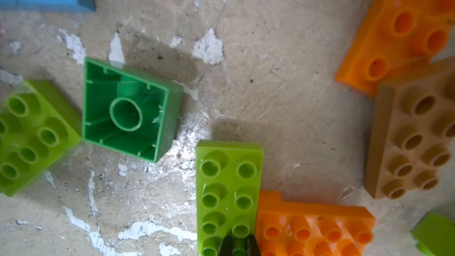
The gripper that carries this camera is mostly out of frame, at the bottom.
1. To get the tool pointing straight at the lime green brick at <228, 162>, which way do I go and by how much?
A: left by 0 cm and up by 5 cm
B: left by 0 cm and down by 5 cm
A
